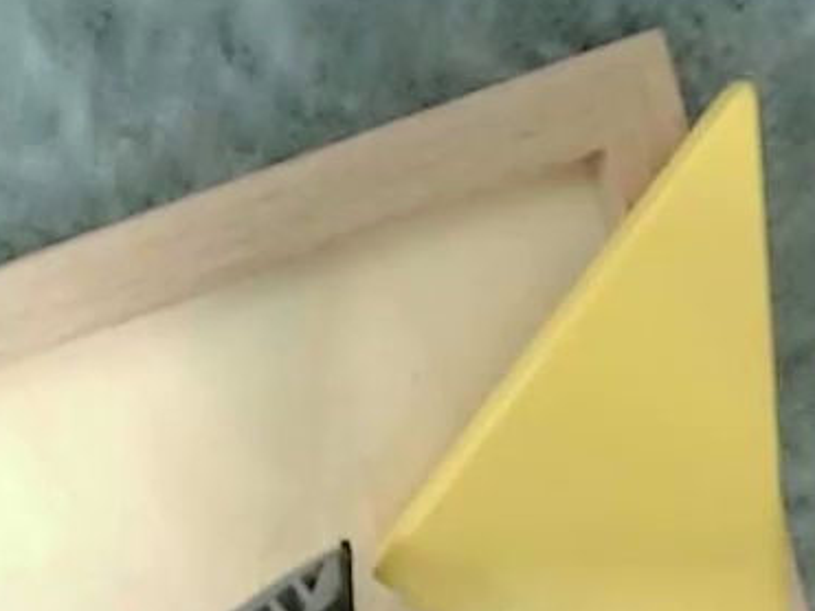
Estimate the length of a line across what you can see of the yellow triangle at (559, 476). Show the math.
Physical span ≈ 3.7 cm
Opposite edges: (423, 485), (778, 463)
Span in pixels = sqrt((778 - 423)^2 + (485 - 463)^2) = 356 px
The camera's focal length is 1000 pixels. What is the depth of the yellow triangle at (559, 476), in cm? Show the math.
Distance from the camera = focal length * physical span / span in pixels = 1000 * 3.7 / 356 = 10.4 cm
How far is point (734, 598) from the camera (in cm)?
11.0
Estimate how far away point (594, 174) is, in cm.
9.7
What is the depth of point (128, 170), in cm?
9.6
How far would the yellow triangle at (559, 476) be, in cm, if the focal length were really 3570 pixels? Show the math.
Distance from the camera = focal length * physical span / span in pixels = 3570 * 3.7 / 356 = 37.1 cm
